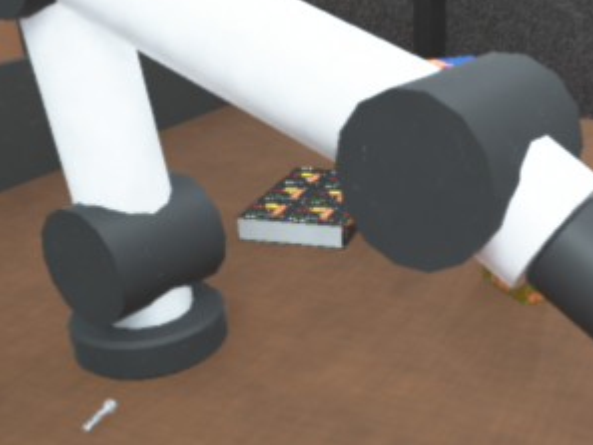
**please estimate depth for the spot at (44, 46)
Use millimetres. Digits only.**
623

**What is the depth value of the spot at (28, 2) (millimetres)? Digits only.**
594

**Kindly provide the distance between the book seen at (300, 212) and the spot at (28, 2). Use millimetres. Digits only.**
404

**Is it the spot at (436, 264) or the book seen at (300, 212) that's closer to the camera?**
spot at (436, 264)

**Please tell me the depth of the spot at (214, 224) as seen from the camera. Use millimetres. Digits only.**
694

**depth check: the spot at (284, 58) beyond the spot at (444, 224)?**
yes

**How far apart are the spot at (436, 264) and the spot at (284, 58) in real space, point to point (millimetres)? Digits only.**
149

